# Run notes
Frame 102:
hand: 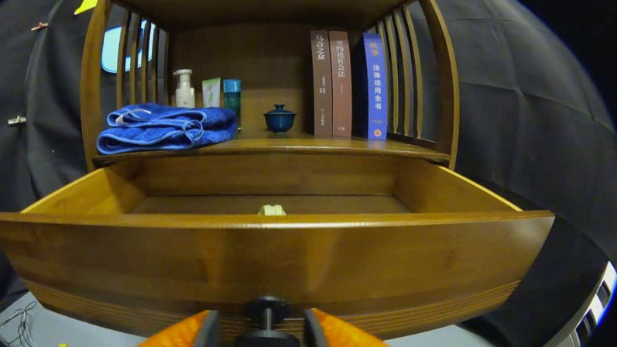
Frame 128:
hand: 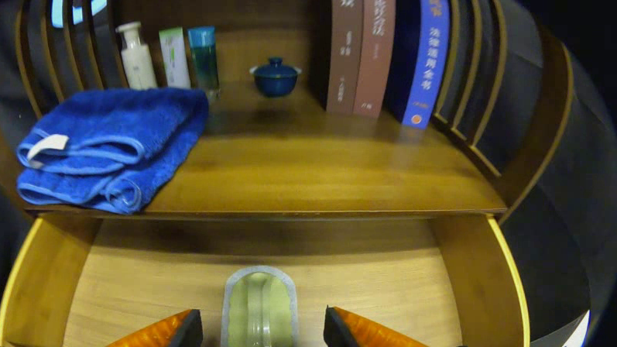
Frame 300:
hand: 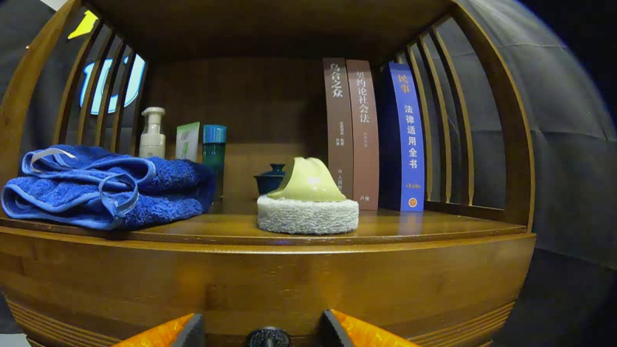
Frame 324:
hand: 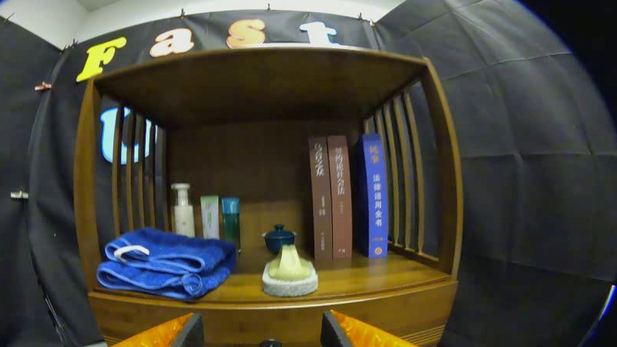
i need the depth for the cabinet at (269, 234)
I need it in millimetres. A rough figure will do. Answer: About 511 mm.
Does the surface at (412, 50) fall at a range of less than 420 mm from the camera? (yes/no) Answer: No.
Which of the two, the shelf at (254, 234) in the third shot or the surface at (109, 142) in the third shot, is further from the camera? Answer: The surface at (109, 142) in the third shot.
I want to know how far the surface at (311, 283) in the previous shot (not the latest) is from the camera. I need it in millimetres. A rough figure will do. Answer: About 125 mm.
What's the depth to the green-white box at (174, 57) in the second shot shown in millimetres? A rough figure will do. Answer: About 300 mm.
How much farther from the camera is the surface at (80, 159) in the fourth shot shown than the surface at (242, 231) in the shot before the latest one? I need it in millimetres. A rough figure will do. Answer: 98 mm.
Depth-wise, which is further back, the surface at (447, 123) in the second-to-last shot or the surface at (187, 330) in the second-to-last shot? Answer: The surface at (447, 123) in the second-to-last shot.
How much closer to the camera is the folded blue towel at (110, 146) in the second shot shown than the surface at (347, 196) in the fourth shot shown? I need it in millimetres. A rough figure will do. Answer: 331 mm.
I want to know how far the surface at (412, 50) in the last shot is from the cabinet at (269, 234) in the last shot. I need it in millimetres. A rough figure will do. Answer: About 1205 mm.
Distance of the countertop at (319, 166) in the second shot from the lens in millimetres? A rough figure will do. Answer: About 233 mm.
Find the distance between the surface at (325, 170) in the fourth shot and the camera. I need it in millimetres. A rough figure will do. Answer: About 492 mm.
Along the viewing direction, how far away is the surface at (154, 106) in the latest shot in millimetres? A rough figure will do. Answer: About 437 mm.
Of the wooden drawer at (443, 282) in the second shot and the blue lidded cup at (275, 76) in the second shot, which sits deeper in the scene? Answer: The blue lidded cup.
